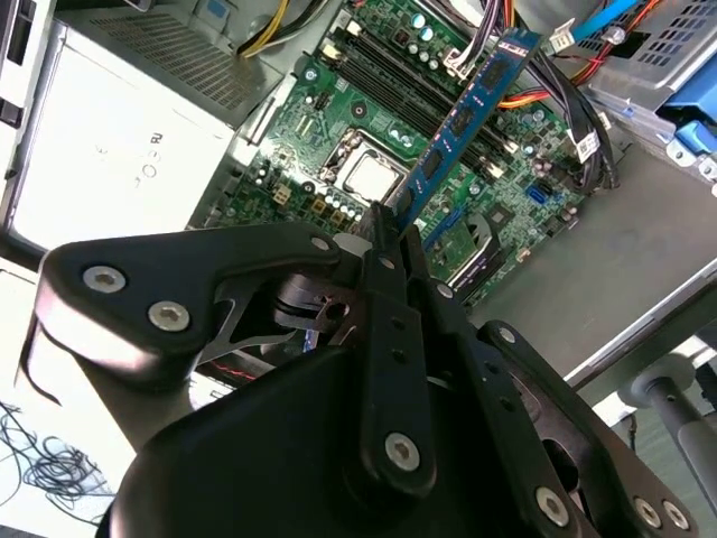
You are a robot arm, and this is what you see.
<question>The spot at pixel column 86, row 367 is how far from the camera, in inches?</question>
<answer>2.8</answer>
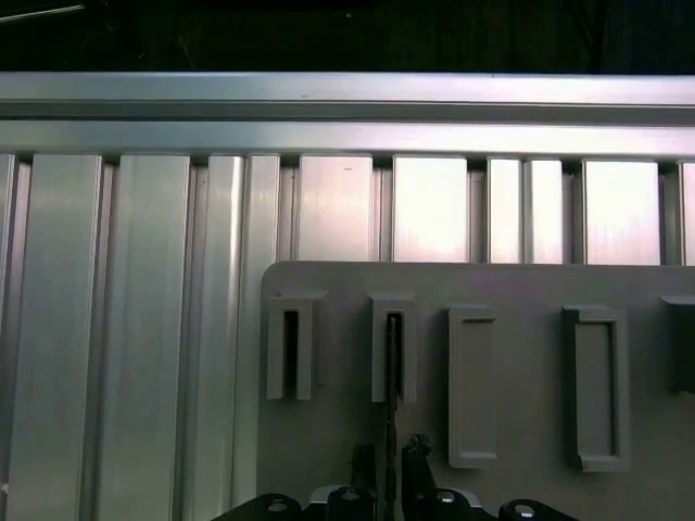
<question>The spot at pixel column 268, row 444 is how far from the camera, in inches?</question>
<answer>6.7</answer>
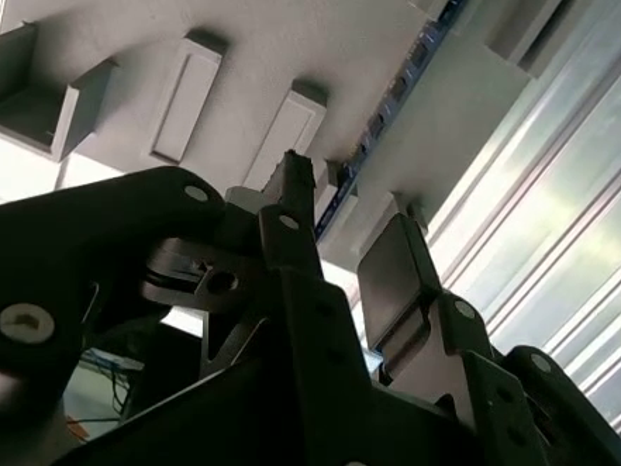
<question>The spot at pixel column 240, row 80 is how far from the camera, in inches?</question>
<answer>9.5</answer>
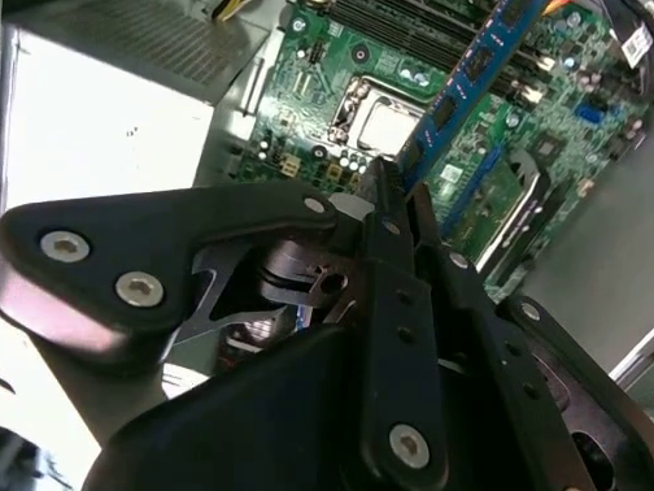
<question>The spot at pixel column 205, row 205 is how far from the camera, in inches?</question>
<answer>3.9</answer>
